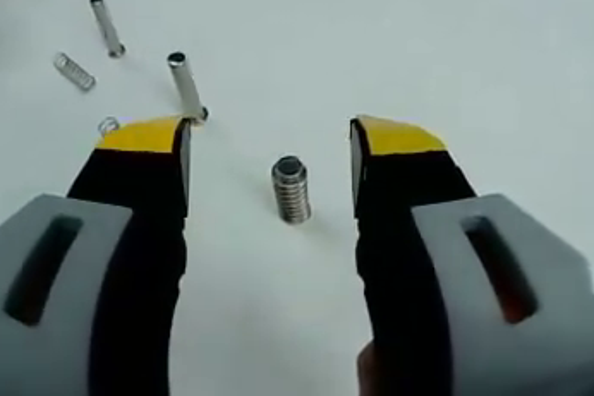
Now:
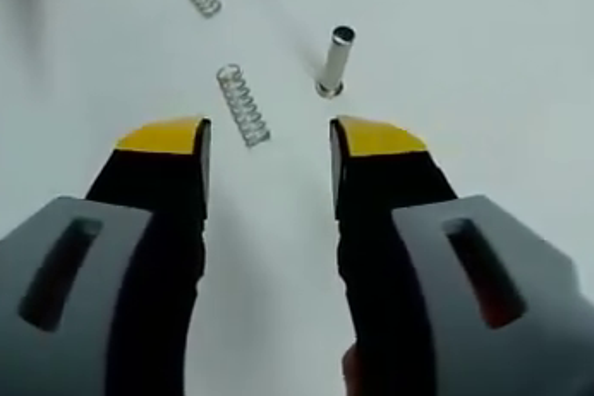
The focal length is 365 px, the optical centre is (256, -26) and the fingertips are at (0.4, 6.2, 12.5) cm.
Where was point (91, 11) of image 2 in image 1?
out of view
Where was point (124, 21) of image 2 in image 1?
[21, 110]
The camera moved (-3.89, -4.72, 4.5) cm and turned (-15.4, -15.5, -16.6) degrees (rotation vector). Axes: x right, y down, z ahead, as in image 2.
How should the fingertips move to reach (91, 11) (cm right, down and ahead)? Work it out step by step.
In image 1: out of view, so can't triangulate
Depth by eye ≈ 27.4 cm
Right of the camera ≈ -13.4 cm
Down from the camera ≈ 3.0 cm
Offset = (right, down, depth) - fingertips = (-13.4, 3.0, 27.4) - (0.4, 6.2, 12.5) = (-13.8, -3.2, 14.9) cm
Between the fingers? no
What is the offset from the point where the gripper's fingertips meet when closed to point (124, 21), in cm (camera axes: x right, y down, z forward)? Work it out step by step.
In image 1: (21, 110)
Lens distortion: too large to triangulate
Depth by eye ≈ 26.7 cm
Right of the camera ≈ -10.2 cm
Down from the camera ≈ 3.6 cm
Offset = (right, down, depth) - fingertips = (-10.2, 3.6, 26.7) - (0.4, 6.2, 12.5) = (-10.6, -2.6, 14.2) cm
Between the fingers? no
